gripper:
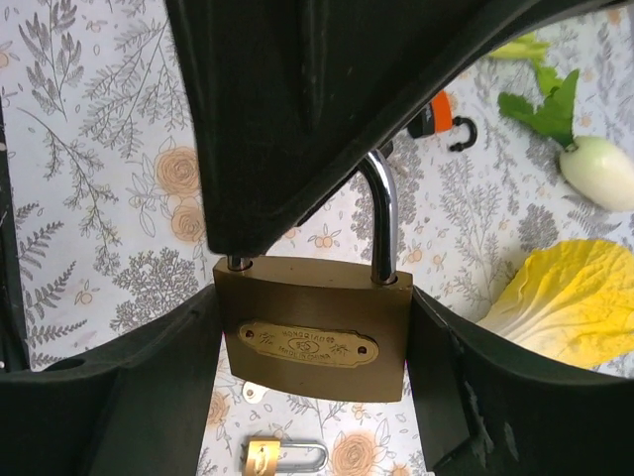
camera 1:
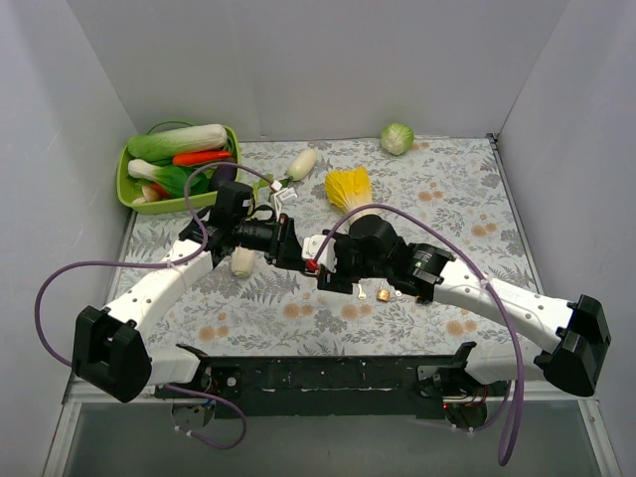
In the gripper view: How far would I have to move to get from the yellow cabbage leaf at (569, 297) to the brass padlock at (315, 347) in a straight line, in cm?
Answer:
30.7
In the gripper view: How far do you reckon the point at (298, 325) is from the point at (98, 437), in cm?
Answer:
7.4
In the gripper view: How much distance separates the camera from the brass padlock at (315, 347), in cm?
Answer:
13.1
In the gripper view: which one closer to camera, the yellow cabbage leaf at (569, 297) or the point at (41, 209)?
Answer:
point at (41, 209)
